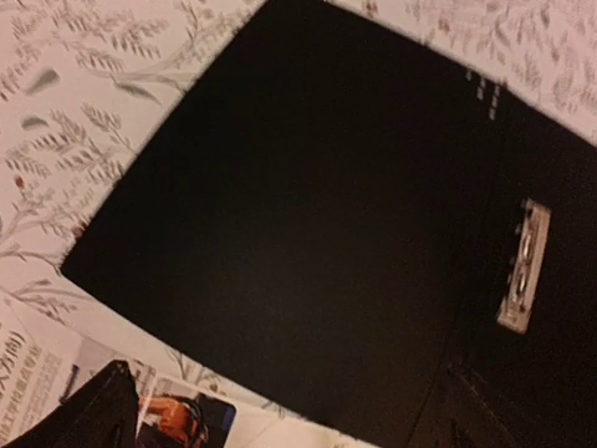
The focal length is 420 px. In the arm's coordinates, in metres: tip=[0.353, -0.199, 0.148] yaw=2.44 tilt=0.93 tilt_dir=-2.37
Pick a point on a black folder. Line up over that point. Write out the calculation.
Black folder: at (309, 232)
Spot straight below the gripper: (253, 382)
Offset right in the picture ≈ 0.033 m
Offset up in the picture ≈ 0.092 m
Picture right, in the arm's axes = (cos(yaw), sin(yaw)) = (cos(2.44), sin(2.44)) = (-0.764, 0.645)
Picture up, in the arm's axes = (-sin(yaw), cos(yaw)) = (-0.645, -0.764)
Move = offset right × picture right + offset up × picture up = 0.033 × (-0.764, 0.645) + 0.092 × (-0.645, -0.764) = (-0.085, -0.049) m
New position = tip + move = (0.353, -0.199) + (-0.085, -0.049) = (0.268, -0.248) m
Distance to move = √((-0.085)² + (-0.049)²) = 0.098 m
Lined up before the move (within 0.02 m)? 0.098 ≥ 0.02, so no
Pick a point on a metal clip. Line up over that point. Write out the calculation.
Metal clip: at (514, 315)
Spot straight below the gripper: (253, 382)
Offset right in the picture ≈ 0.175 m
Offset up in the picture ≈ 0.033 m
Picture right, in the arm's axes = (cos(yaw), sin(yaw)) = (cos(2.44), sin(2.44)) = (-0.764, 0.645)
Picture up, in the arm's axes = (-sin(yaw), cos(yaw)) = (-0.645, -0.764)
Move = offset right × picture right + offset up × picture up = 0.175 × (-0.764, 0.645) + 0.033 × (-0.645, -0.764) = (-0.155, 0.088) m
New position = tip + move = (0.353, -0.199) + (-0.155, 0.088) = (0.198, -0.111) m
Distance to move = √((-0.155)² + 0.088²) = 0.178 m
Lined up before the move (within 0.02 m)? 0.178 ≥ 0.02, so no
